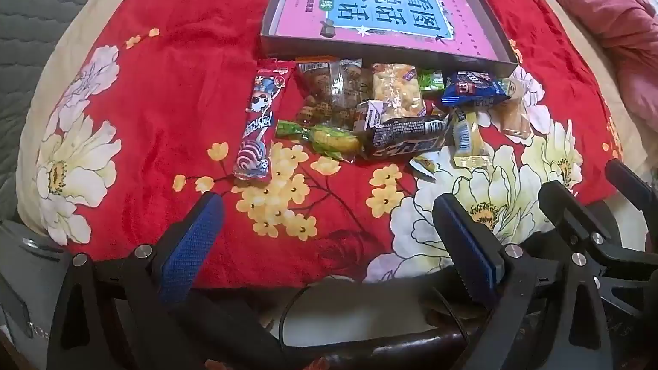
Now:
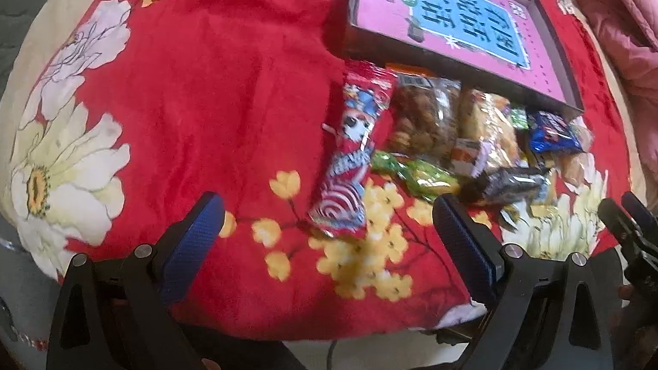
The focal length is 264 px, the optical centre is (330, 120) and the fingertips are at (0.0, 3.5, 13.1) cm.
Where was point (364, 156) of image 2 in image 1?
[263, 121]
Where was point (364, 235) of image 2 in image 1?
[269, 180]
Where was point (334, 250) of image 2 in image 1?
[249, 193]
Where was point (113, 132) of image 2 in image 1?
[110, 132]
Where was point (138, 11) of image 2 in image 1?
[124, 52]
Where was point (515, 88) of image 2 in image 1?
[430, 57]
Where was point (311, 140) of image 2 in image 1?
[237, 120]
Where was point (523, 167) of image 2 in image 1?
[418, 117]
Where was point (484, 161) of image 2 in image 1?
[375, 115]
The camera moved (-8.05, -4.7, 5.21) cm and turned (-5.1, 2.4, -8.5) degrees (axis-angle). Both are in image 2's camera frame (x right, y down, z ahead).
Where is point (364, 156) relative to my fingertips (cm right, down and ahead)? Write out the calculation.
Same point in image 1: (263, 121)
Lens distortion: small
Without the rotation = (263, 121) rotated by (5.1, -2.4, 8.5) degrees = (253, 86)
Disparity in x = 253 - 364 = -111 px
Pixels from centre = 253 - 330 = -77 px
Depth = (focal length × move right - pixels from centre × move ahead) / disparity = (264 × (-8.05) - (-77) × 5.21) / (-111) = (-2125.2 - (-401.17)) / (-111) = -1724.03 / (-111) = 15.5 cm
Right of the camera = (x - centre x) × depth / focal length = (364 - 330) × 15.5 / 264 = 2.0 cm
Down from the camera = (y - centre y) × depth / focal length = (156 - 120) × 15.5 / 264 = 2.1 cm
From the fingertips = (right, down, depth) - fingertips = (2.0, 2.1, 15.5) - (0.0, 3.5, 13.1) = (2.0, -1.4, 2.4) cm
Between the fingers? no
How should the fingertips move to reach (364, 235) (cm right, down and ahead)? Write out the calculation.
Same point in image 1: (269, 180)
Lens distortion: small
Without the rotation = (269, 180) rotated by (5.1, -2.4, 8.5) degrees = (252, 146)
Disparity in x = 252 - 364 = -112 px
Pixels from centre = 252 - 330 = -78 px
Depth = (focal length × move right - pixels from centre × move ahead) / disparity = (264 × (-8.05) - (-78) × 5.21) / (-112) = (-2125.2 - (-406.38)) / (-112) = -1718.82 / (-112) = 15.3 cm
Right of the camera ≈ 2.1 cm
Down from the camera ≈ 7.2 cm
From the fingertips = (right, down, depth) - fingertips = (2.1, 7.2, 15.3) - (0.0, 3.5, 13.1) = (2.1, 3.7, 2.2) cm
Between the fingers? no
